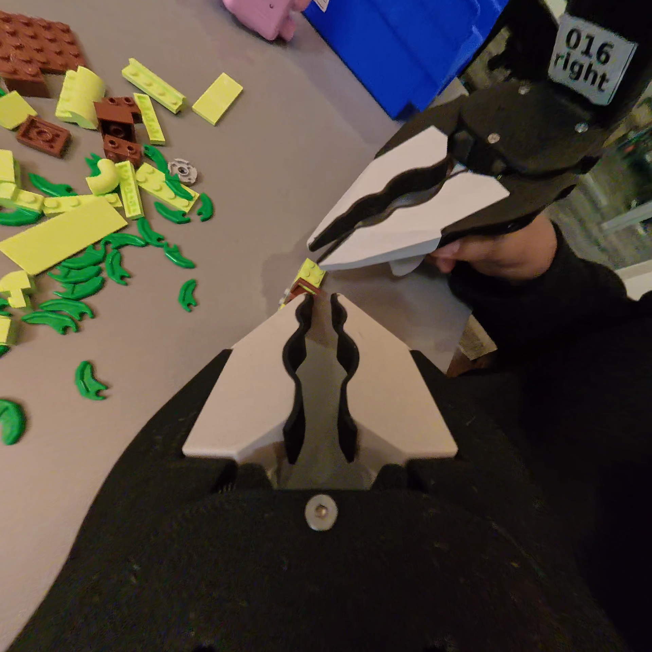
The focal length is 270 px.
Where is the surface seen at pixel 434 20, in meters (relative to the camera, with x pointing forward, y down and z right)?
(0.224, -0.250, 0.089)

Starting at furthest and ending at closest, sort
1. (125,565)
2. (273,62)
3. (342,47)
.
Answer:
(342,47)
(273,62)
(125,565)

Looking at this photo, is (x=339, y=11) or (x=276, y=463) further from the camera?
(x=339, y=11)

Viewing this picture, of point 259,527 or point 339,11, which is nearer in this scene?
point 259,527

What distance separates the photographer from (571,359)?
0.756ft

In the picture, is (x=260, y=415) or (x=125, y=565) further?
(x=260, y=415)

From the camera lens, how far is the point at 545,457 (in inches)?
7.24

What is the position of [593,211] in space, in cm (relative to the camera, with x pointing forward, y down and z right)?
(289.4, -121.6, 282.6)

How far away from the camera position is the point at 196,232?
0.167 m

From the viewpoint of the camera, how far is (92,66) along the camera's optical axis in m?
0.162

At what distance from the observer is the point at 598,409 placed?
18.6 centimetres

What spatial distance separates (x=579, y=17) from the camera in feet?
0.398

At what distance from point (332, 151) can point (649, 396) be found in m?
0.290

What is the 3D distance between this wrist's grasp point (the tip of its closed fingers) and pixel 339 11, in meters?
0.297

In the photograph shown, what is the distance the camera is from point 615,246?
2.939m

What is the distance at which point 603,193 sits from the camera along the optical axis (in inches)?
127.39

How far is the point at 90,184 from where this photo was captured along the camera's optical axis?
13.7 cm

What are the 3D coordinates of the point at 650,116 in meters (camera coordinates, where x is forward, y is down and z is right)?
(3.687, -2.822, 4.374)

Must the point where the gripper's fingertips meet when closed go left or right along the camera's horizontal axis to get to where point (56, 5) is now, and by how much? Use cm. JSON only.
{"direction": "left", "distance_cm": 15.9}

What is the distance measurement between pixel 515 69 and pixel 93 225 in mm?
2186

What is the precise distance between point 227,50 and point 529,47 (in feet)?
6.571

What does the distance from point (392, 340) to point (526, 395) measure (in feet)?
0.658

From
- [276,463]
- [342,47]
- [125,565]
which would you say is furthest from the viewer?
[342,47]

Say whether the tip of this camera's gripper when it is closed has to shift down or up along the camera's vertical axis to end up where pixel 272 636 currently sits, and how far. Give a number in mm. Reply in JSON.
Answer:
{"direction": "down", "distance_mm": 57}

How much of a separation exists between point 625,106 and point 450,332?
6.71 inches

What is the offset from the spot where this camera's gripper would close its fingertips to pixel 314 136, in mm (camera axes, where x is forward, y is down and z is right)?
(85, -150, -10)

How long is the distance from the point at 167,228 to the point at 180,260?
2.2 cm
